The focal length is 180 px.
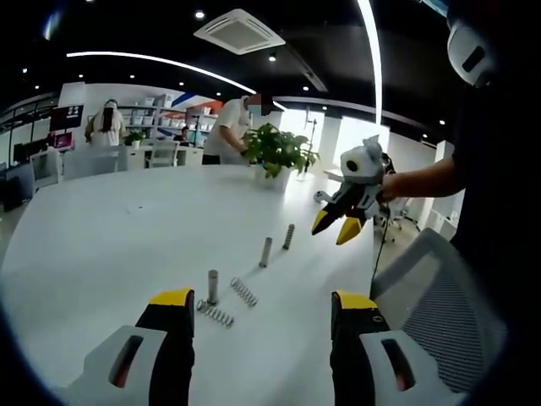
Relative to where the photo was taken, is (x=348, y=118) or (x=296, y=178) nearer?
(x=296, y=178)

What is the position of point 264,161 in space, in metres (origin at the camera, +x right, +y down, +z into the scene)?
(-0.008, -0.244, 0.862)

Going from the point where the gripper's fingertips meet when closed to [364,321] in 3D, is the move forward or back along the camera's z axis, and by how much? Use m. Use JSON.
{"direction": "back", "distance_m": 0.049}

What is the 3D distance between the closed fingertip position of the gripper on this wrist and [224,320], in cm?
12.6

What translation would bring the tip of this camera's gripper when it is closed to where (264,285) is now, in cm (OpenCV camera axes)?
(-0.6, 6.4, 15.7)

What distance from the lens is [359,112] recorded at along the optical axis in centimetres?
405.3

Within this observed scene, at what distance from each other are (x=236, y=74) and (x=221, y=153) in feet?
12.831

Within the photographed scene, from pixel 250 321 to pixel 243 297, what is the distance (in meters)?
0.046

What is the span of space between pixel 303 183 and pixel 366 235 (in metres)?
0.798

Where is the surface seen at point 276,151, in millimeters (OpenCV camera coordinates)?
(54, -286, 840)

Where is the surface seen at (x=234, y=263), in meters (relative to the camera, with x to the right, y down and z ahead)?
(-0.057, 0.097, 0.313)

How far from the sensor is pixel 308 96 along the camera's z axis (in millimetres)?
4289

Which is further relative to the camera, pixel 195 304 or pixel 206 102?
pixel 206 102

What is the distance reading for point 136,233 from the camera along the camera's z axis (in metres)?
0.315

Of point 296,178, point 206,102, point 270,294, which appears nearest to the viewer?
point 270,294

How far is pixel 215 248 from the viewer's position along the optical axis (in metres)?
0.343

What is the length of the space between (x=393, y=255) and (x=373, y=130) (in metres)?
3.627

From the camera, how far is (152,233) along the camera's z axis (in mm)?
332

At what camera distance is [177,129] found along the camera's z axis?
432.2 centimetres

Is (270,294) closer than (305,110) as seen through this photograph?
Yes

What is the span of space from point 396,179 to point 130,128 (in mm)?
5456

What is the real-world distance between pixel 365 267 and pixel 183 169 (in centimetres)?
110.0

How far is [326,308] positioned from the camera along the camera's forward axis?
239mm

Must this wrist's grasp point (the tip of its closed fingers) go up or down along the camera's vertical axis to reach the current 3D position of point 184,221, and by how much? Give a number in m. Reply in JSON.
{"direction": "up", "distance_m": 0.031}

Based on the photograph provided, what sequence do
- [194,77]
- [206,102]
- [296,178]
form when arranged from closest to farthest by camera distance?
[296,178] < [194,77] < [206,102]

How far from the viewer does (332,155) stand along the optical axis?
15.497ft

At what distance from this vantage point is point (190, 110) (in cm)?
325.6
